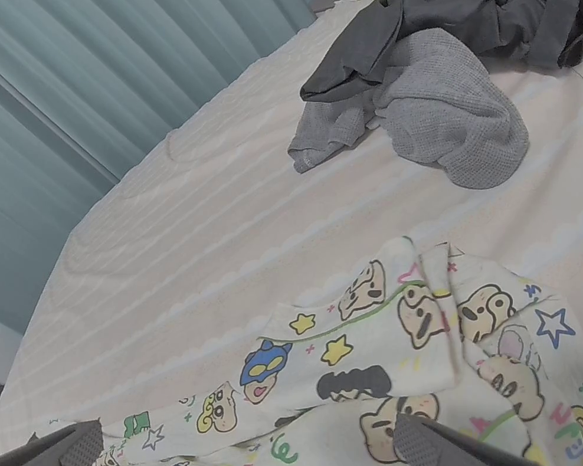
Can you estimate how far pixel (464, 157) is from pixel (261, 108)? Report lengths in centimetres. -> Roughly 54.9 centimetres.
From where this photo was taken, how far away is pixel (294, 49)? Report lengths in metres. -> It's roughly 0.937 metres from the lens.
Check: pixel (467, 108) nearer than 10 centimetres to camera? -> No.
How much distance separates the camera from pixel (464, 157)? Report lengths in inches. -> Somewhere near 9.4 inches.
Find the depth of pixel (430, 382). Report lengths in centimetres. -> I'd say 14.2 centimetres.
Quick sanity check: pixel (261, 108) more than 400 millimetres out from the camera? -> Yes.
